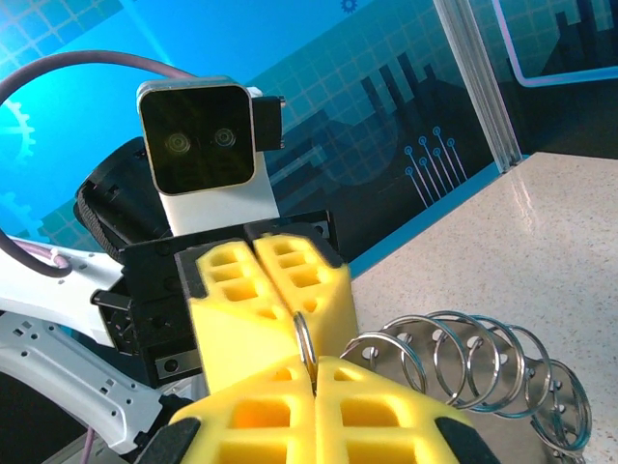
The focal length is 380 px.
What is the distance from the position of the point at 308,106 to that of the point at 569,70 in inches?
17.13

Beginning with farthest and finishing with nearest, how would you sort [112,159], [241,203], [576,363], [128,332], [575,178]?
[575,178]
[576,363]
[128,332]
[112,159]
[241,203]

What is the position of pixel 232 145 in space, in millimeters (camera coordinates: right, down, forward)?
(-33, -39, 162)

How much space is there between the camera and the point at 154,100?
140mm

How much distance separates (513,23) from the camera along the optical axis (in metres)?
0.644

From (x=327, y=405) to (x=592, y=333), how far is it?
46.1cm

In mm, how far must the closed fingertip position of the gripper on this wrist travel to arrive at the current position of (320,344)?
8

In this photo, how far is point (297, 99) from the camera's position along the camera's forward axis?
0.700 metres

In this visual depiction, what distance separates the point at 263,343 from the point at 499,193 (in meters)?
0.725

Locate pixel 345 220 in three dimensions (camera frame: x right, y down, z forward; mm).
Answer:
(73, -31, 792)

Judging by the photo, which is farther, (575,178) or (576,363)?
(575,178)

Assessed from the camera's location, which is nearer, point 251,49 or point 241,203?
point 241,203

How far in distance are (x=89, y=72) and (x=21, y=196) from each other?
23.6 cm

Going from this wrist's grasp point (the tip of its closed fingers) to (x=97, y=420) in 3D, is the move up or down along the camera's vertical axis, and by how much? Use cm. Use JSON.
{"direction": "down", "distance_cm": 16.6}

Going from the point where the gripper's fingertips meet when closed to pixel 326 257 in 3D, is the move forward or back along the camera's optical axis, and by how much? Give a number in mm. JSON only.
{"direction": "forward", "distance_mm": 40}

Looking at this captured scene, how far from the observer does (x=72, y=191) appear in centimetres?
64.6

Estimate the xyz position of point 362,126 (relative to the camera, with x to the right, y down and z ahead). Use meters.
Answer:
(0.103, -0.216, 0.746)

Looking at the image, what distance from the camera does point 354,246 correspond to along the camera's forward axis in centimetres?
81.5

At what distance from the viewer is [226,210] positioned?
0.187 meters

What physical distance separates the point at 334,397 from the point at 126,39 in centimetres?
70.7

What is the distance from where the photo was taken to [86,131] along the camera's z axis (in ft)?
2.056

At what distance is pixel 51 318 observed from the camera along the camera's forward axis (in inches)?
12.08

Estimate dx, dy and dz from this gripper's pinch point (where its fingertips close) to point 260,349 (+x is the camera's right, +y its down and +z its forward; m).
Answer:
(-0.015, -0.004, 0.007)

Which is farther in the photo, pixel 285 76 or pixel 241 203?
pixel 285 76

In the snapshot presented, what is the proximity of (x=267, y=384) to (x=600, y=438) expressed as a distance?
0.392 meters

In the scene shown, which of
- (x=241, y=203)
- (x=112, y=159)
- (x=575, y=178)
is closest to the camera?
(x=241, y=203)

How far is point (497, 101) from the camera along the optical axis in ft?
2.530
